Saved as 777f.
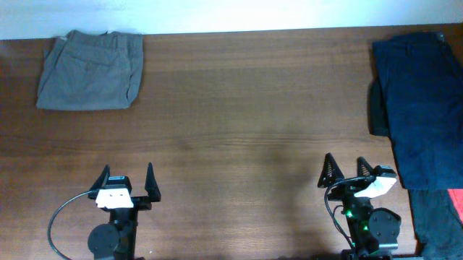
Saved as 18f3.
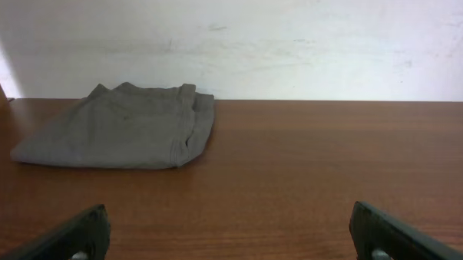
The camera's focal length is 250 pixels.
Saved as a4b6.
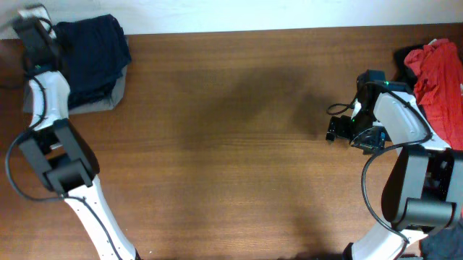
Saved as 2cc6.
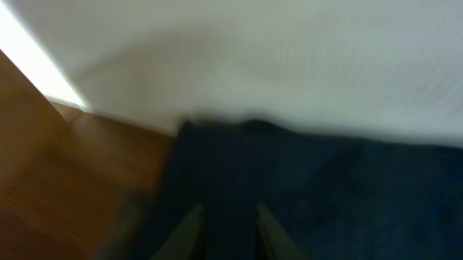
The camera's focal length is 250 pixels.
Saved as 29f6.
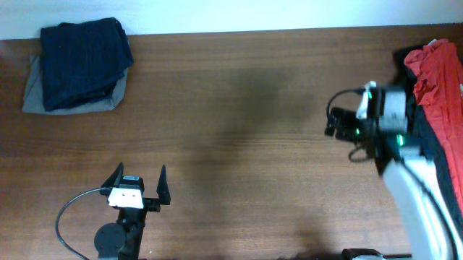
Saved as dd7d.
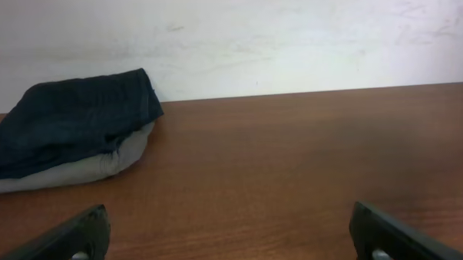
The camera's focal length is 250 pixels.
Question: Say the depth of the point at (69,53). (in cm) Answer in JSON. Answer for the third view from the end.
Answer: {"answer_cm": 26.6}

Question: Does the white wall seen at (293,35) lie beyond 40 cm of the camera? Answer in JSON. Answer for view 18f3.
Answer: {"answer": true}

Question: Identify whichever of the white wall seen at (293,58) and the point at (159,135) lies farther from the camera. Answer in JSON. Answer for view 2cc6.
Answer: {"answer": "point at (159,135)"}

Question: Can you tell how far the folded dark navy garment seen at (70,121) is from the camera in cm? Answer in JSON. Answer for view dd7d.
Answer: {"answer_cm": 41.5}

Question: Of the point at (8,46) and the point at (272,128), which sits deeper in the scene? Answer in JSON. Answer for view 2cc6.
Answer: {"answer": "point at (8,46)"}

